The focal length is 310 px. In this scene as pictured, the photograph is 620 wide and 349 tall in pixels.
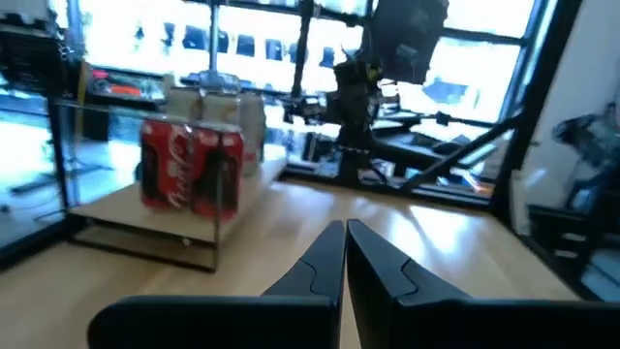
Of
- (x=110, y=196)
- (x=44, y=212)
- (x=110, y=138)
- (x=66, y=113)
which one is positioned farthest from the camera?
(x=110, y=138)

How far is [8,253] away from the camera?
13.53 inches

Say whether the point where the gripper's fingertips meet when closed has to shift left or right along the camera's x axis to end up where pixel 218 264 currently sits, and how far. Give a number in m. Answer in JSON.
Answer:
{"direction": "left", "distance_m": 0.128}

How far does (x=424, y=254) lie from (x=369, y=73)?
0.346 meters

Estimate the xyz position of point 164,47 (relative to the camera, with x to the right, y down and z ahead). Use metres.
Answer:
(-1.298, -1.133, 2.717)

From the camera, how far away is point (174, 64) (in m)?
2.770

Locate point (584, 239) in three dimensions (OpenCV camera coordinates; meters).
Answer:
(0.620, 0.142, 0.707)

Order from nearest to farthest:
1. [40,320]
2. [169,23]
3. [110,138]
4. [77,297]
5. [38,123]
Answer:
[40,320], [77,297], [169,23], [38,123], [110,138]

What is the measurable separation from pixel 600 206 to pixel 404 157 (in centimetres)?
48.5

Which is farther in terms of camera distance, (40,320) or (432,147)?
(432,147)

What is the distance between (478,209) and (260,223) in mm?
527

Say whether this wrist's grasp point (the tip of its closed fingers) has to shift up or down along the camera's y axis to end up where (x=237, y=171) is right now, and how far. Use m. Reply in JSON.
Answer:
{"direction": "up", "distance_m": 0.028}

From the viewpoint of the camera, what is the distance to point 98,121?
12.358ft

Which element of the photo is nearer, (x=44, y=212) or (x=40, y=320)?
(x=40, y=320)

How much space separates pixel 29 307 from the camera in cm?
29.7

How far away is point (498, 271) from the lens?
481 mm

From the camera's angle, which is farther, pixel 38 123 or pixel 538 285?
pixel 38 123

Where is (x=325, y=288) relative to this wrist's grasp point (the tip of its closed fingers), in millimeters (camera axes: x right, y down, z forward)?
(-8, 2, -49)

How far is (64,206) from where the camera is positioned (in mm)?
394

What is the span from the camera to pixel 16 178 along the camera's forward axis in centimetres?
260.1

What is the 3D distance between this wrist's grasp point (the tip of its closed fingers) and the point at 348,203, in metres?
0.564

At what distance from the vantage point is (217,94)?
0.483m

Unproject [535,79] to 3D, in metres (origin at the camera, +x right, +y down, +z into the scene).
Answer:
(0.464, -0.204, 0.647)

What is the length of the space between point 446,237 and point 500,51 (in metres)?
2.598

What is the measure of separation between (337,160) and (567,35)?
571mm

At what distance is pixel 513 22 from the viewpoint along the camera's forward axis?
2451 mm

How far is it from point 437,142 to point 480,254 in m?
0.635
